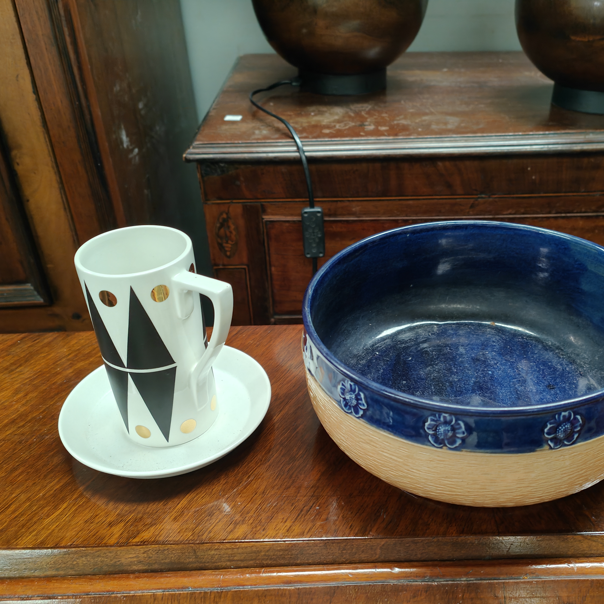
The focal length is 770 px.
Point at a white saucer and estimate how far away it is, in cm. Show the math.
Location: (153, 463)
Opposite edges: (62, 442), (270, 400)
Apparent size = sqrt((270 - 62)**2 + (442 - 400)**2) = 212 px
True size ~ 14.3 cm
Depth = focal length * true size / apparent size = 770 * 14.3 / 212 = 51.9 cm
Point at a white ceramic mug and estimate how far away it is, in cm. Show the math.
Location: (156, 331)
Opposite edges: (131, 227), (180, 443)
Apparent size = sqrt((180 - 131)**2 + (443 - 227)**2) = 221 px
True size ~ 13.6 cm
Depth = focal length * true size / apparent size = 770 * 13.6 / 221 = 47.4 cm
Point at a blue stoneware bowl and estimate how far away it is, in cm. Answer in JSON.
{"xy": [486, 360], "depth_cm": 55.9}
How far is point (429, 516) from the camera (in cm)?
47.0
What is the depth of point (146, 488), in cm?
48.9
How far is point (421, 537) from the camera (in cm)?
45.7
